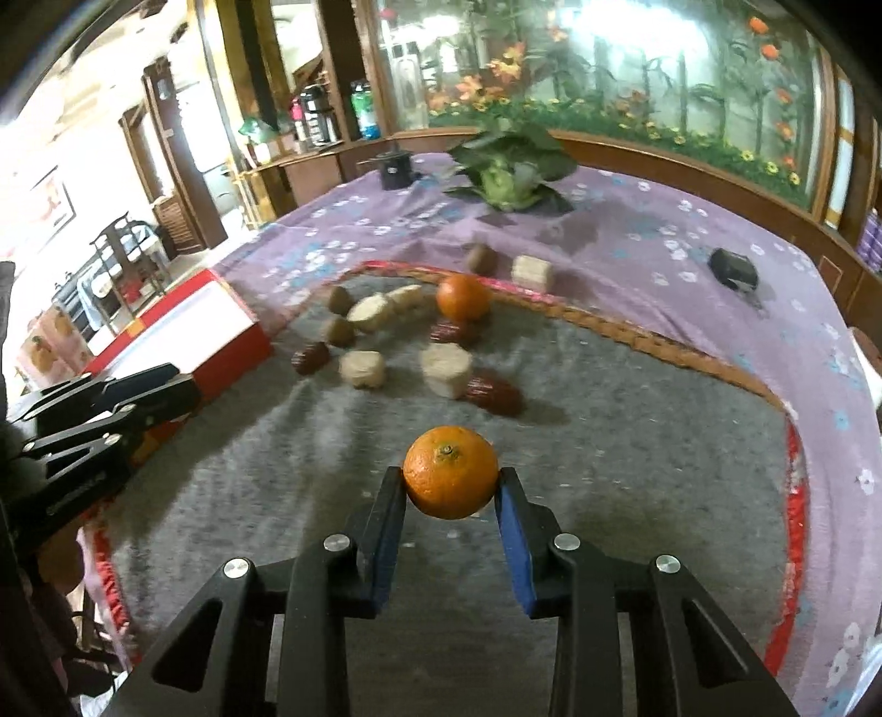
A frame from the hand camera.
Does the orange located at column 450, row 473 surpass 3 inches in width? No.
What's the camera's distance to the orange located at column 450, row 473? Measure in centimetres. About 10.6 centimetres from the camera.
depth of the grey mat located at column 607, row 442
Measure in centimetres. Approximately 16.5 centimetres.
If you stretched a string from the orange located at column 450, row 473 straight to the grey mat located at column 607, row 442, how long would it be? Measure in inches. 4.1 inches or so.
